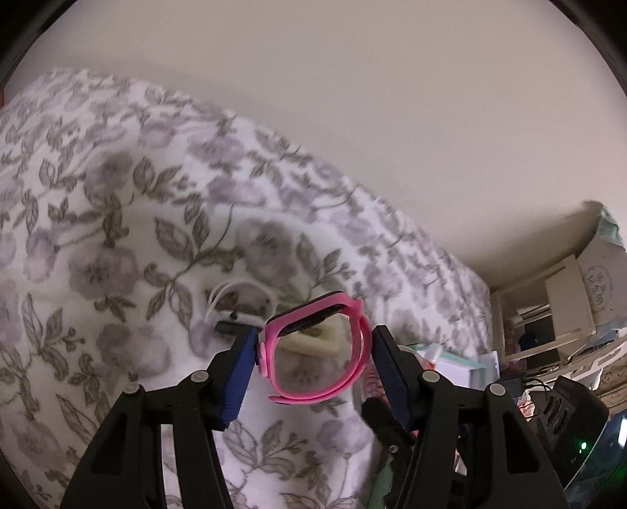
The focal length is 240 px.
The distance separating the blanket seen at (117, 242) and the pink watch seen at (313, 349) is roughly 20.1 centimeters.
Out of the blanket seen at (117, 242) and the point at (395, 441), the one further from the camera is the blanket seen at (117, 242).
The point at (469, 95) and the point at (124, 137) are 45.3 centimeters apart.
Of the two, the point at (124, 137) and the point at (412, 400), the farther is the point at (124, 137).
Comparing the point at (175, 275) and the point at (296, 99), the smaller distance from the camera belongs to the point at (175, 275).
